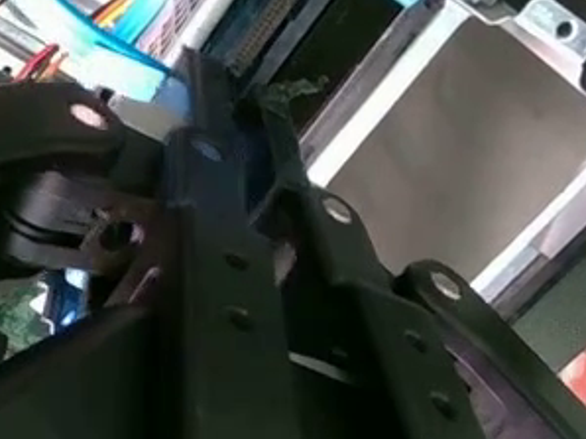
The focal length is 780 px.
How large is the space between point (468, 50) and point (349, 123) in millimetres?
115

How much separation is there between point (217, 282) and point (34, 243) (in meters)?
0.033

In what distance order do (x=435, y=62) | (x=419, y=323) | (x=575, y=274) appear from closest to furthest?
(x=419, y=323) → (x=575, y=274) → (x=435, y=62)

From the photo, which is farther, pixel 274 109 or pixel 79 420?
pixel 274 109

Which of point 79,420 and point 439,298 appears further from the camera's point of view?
point 439,298

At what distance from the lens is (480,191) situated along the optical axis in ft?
0.730

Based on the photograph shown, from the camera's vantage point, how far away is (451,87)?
265 mm

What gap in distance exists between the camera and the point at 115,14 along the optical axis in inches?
8.80

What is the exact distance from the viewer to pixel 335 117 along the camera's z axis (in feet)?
0.543

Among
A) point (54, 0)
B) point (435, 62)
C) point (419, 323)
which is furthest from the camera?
point (435, 62)

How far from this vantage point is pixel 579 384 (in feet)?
1.335

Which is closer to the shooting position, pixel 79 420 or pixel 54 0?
pixel 79 420

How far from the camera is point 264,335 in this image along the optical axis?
84mm

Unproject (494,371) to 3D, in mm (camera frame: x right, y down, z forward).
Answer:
(26, 20, 111)

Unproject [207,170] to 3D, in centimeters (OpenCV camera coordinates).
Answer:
(-1.2, -0.7, 11.1)

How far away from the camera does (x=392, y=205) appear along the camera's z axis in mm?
267

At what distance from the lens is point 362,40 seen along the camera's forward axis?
0.157 metres

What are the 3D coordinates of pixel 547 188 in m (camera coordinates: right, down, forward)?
(0.053, -0.007, 0.175)

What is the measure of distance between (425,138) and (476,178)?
0.139 ft

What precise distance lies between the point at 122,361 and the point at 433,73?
8.73 inches

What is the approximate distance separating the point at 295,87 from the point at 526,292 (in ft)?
0.208

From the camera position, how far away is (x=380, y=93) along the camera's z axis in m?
0.163

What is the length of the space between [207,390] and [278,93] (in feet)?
0.308
